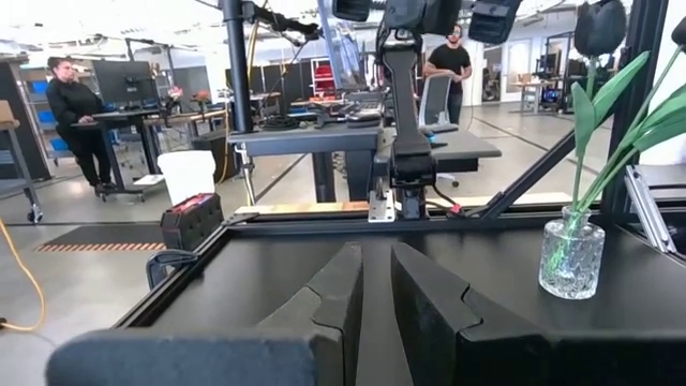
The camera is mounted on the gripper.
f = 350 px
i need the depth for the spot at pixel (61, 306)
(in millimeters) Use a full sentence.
The estimated depth of the spot at pixel (61, 306) from the camera is 1966 mm.
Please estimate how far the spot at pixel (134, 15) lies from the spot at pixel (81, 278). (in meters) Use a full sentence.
The distance from the spot at pixel (134, 15) to the spot at pixel (81, 278) is 4.048 m.
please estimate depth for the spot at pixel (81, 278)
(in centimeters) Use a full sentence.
The spot at pixel (81, 278) lies at roughly 226.2 cm from the camera.
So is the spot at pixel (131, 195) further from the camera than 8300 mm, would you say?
no
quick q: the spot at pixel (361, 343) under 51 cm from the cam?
yes
